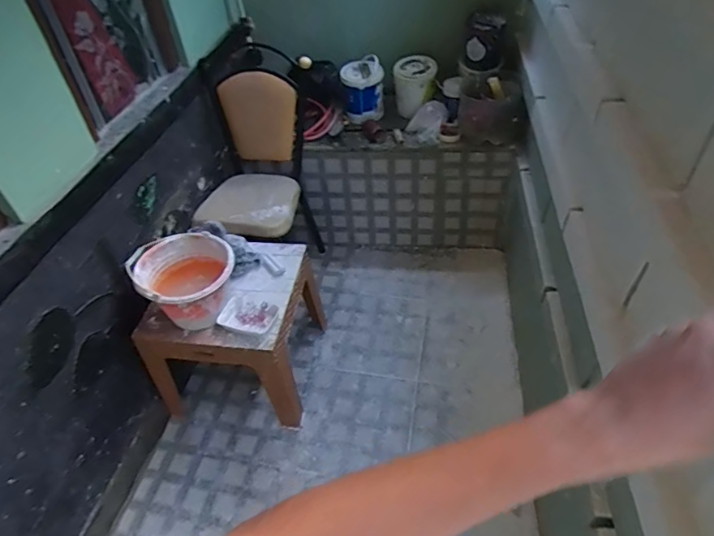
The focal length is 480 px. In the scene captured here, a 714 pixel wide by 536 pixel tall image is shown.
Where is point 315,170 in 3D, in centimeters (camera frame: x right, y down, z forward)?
(-17.5, -40.6, 201.9)

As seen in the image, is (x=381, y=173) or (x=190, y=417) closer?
(x=190, y=417)

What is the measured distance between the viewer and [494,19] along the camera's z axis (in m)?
1.76

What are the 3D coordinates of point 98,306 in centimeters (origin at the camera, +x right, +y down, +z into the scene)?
(-70.0, 10.4, 130.6)

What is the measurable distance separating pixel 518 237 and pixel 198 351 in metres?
1.39

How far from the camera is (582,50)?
3.959 feet

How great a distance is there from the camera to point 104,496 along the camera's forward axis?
138.6 centimetres

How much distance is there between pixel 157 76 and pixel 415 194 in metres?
1.08

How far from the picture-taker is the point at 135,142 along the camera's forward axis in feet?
4.58

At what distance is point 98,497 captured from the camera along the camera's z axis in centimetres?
136.5

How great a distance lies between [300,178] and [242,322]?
0.80 m

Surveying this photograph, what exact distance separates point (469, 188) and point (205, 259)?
3.757 feet

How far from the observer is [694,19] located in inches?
30.27

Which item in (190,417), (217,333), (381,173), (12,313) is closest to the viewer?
(12,313)

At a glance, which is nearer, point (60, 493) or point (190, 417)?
point (60, 493)

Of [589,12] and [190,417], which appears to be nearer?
[589,12]

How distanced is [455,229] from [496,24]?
32.35 inches

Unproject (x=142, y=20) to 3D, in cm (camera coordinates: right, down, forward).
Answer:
(-64.3, -74.0, 144.5)

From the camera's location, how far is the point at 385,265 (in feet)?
7.43

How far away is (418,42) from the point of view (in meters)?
2.06

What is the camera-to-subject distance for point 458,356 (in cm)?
185.4

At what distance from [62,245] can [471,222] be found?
5.144 ft

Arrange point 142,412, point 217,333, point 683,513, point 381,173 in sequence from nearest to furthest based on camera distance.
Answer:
point 683,513 < point 217,333 < point 142,412 < point 381,173
